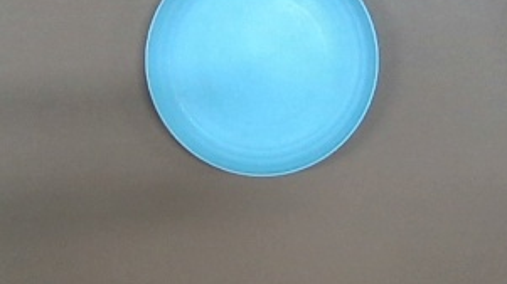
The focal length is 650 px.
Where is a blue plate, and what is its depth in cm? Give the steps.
Pixel: (261, 57)
Opposite edges: (145, 60), (378, 60)
Size in pixels = 378 - 145 = 233 px
True size ~ 20.3 cm
Distance = focal length * true size / size in pixels = 650 * 20.3 / 233 = 56.6 cm
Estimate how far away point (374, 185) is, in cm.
59.7
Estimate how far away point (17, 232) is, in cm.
61.1
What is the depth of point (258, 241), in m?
0.61
